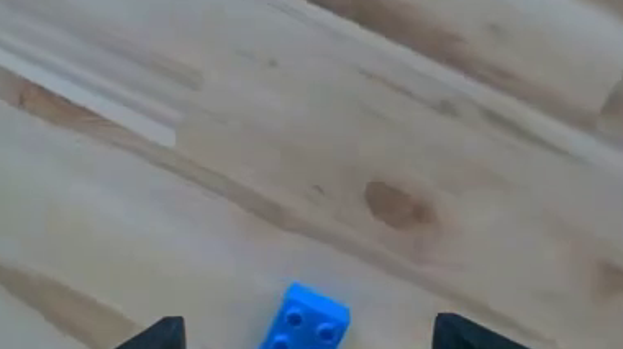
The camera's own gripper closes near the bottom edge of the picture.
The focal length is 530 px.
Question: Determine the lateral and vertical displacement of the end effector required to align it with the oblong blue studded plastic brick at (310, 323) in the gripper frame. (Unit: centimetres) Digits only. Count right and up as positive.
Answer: 1.1, -6.5

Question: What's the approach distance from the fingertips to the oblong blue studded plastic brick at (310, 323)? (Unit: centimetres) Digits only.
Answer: 12.5

